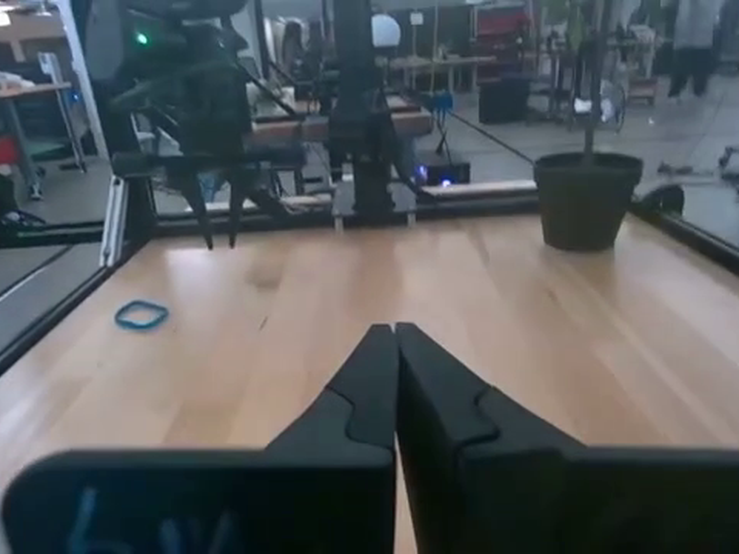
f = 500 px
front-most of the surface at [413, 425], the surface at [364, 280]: surface at [413, 425]
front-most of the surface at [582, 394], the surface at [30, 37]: surface at [582, 394]
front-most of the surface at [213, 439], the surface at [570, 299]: surface at [213, 439]
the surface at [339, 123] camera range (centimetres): 68
